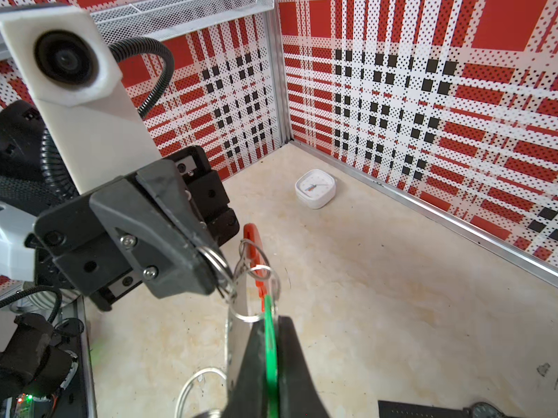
Is the keys at (x=271, y=347) at less than 4 inches from the camera? Yes or no? Answer: yes
Given the spot at (x=455, y=38) and the spot at (x=426, y=134), return the one farther from the camera. Answer: spot at (x=426, y=134)
How far is the keys at (x=271, y=347) from the spot at (x=309, y=277) (inches)? Answer: 16.8
Give me the range from the camera to the spot at (x=330, y=348). Use inches. Answer: 15.5
